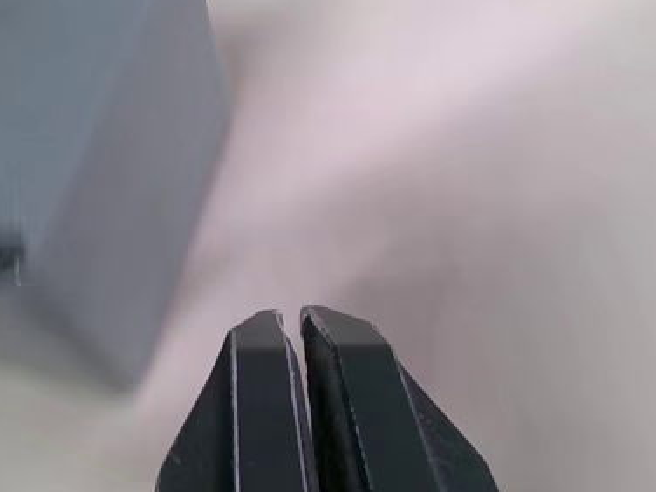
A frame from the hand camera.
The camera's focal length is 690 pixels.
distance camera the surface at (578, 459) 118 mm
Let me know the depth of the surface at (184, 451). 67 mm
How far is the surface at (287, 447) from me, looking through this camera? 65 mm
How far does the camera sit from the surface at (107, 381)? 124 mm
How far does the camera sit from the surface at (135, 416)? 125 mm
